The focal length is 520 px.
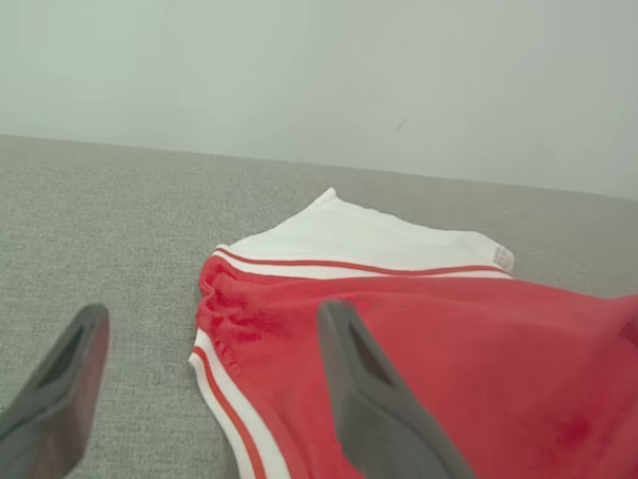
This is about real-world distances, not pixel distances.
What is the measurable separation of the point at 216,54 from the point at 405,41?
204 millimetres

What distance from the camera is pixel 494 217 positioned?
413 mm

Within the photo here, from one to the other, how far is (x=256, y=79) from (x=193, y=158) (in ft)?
0.697

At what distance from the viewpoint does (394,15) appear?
59.5 cm

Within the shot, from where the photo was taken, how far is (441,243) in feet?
1.081

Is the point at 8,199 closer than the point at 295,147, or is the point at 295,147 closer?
the point at 8,199

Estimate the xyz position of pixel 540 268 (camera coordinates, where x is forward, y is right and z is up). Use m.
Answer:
(0.350, 0.135, -0.019)

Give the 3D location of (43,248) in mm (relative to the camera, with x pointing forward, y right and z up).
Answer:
(255, -147, -3)

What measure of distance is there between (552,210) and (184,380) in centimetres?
36.0

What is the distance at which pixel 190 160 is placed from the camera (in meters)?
0.407

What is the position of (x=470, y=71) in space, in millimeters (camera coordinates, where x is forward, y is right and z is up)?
(640, 164, 185)

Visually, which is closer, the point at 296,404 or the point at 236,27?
the point at 296,404

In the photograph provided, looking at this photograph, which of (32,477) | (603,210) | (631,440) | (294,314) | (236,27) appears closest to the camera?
(32,477)

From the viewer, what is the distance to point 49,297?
224 mm

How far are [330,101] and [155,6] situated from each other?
0.216 metres

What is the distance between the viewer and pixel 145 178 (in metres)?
0.358

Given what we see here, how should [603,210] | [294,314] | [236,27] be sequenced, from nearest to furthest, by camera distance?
[294,314], [603,210], [236,27]

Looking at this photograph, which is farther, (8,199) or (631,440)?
(8,199)

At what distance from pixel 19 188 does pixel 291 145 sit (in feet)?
1.205

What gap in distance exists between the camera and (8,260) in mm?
241

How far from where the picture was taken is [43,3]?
509mm

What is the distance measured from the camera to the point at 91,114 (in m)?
0.566

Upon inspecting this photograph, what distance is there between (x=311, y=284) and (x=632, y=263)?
259 millimetres
